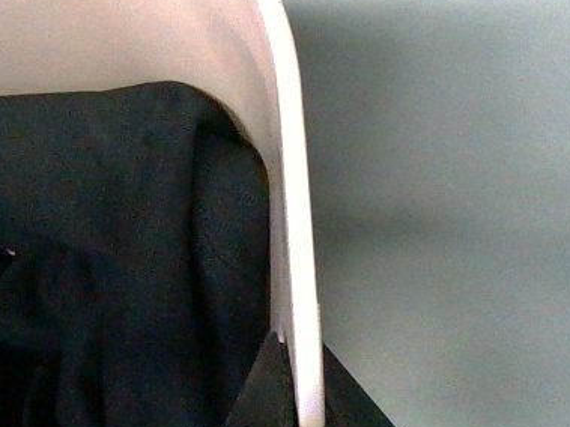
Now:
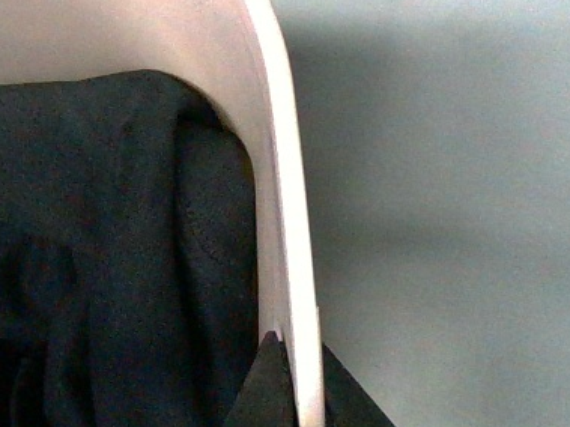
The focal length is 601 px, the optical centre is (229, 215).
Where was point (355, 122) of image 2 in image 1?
[355, 108]
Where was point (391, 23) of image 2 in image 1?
[393, 6]
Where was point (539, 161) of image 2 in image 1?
[540, 151]
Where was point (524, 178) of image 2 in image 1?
[524, 168]
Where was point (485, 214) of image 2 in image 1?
[484, 204]
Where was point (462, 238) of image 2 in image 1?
[461, 228]
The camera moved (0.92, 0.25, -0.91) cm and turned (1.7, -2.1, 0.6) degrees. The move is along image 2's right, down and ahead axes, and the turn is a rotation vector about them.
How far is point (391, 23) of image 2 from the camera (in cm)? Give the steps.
In image 1: (393, 6)
Lens distortion: small
Corrected for the turn = (393, 6) rotated by (-1.7, 2.1, -0.6) degrees = (413, 22)
Parallax in x = 413 − 391 = 22 px
Pixels from centre = 413 − 229 = 184 px
Depth = (focal length × move right − pixels from centre × move ahead) / parallax = (601 × 0.92 − 184 × (-0.91)) / 22 = (552.92 − (-167.44)) / 22 = 720.36 / 22 = 32.7 cm
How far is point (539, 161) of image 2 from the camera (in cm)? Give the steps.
In image 1: (540, 151)
Lens distortion: small
Corrected for the turn = (540, 151) rotated by (-1.7, 2.1, -0.6) degrees = (567, 164)
Parallax in x = 567 − 539 = 28 px
Pixels from centre = 567 − 229 = 338 px
Depth = (focal length × move right − pixels from centre × move ahead) / parallax = (601 × 0.92 − 338 × (-0.91)) / 28 = (552.92 − (-307.58)) / 28 = 860.5 / 28 = 30.7 cm
